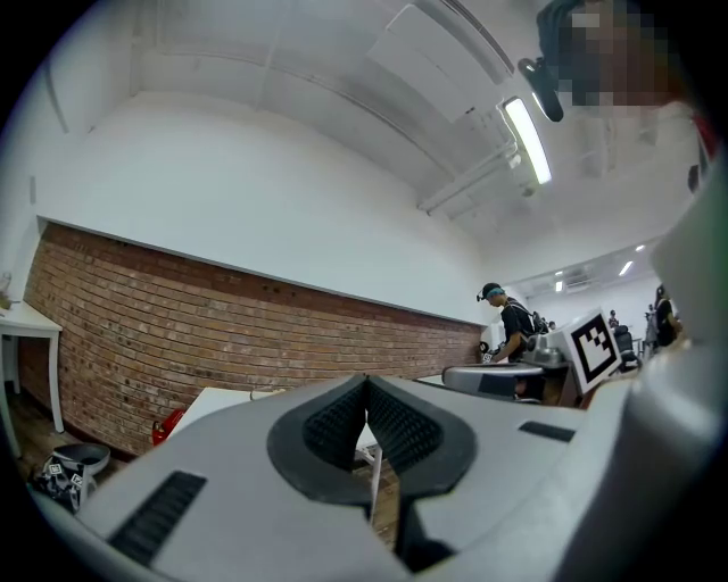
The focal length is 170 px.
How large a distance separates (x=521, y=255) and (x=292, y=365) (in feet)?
12.295

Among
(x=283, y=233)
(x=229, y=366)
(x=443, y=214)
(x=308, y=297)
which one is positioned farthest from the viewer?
(x=443, y=214)

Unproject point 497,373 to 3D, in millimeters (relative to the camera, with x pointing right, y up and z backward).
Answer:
(129, -79, -132)

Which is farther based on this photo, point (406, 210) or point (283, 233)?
point (406, 210)

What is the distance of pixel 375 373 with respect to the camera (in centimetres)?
137.0

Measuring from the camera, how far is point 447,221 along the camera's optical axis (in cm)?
252.6

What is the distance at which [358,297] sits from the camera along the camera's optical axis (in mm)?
1307

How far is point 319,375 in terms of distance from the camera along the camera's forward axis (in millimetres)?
1120

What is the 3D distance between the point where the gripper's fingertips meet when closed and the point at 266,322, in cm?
111.7

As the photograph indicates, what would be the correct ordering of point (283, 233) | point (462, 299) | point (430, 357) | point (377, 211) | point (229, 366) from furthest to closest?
1. point (462, 299)
2. point (430, 357)
3. point (377, 211)
4. point (283, 233)
5. point (229, 366)

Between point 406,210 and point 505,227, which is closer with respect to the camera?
point 406,210

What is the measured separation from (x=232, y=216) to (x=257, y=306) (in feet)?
1.976

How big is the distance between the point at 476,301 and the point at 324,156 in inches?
112.33

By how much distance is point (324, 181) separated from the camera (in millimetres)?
1347

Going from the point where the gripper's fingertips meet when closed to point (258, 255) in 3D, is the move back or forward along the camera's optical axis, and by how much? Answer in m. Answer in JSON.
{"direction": "forward", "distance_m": 0.833}

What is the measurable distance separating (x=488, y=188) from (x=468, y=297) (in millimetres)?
1693

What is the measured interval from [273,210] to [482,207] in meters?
3.055

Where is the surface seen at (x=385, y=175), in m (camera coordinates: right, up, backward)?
(0.261, 1.424, -1.871)

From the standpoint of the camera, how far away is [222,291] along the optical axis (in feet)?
2.956

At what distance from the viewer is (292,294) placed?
3.785 feet

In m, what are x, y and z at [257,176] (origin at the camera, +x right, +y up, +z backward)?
(-0.783, 0.849, -1.014)

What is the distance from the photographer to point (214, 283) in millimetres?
880

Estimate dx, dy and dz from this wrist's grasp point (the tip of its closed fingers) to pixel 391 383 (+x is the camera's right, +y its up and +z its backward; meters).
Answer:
(0.009, -0.002, 0.015)

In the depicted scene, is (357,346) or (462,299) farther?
(462,299)

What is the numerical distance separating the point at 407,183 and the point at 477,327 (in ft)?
8.487

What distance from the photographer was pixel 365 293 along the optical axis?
1.322 metres

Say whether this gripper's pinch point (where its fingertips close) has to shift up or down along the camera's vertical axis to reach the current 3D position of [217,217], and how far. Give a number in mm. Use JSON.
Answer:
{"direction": "up", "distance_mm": 511}
